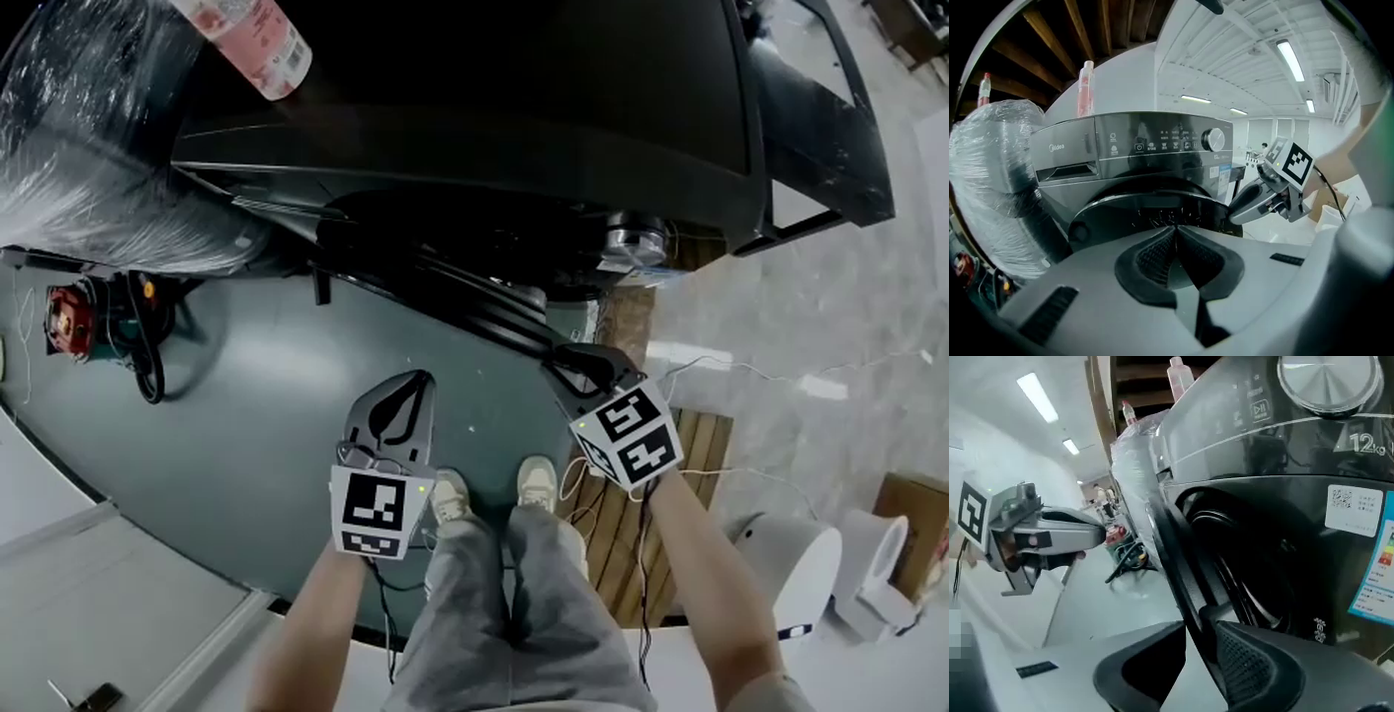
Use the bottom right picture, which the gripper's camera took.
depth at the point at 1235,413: 4.4 inches
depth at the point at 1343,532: 2.4 inches
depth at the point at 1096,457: 177.2 inches
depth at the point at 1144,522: 37.1 inches
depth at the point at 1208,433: 6.2 inches
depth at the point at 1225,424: 5.1 inches
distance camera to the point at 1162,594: 43.2 inches
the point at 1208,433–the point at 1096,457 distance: 217.8 inches
